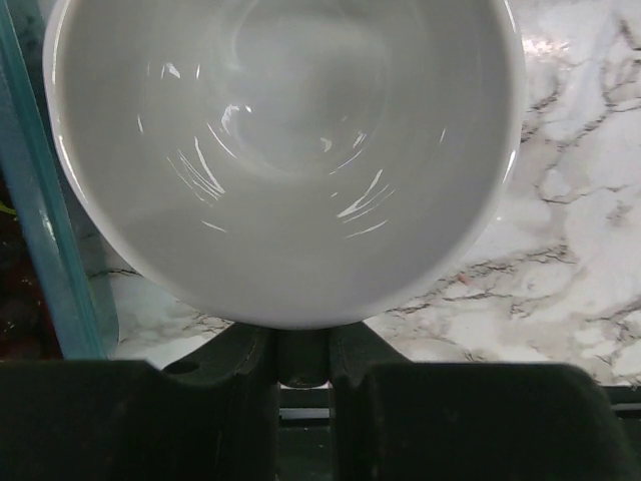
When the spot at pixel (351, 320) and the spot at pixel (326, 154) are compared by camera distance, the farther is the spot at pixel (326, 154).
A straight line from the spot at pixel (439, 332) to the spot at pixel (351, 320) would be 19.3 centimetres long.
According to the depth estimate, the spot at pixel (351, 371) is 7.1 centimetres from the camera.
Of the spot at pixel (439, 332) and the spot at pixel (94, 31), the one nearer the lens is the spot at pixel (94, 31).
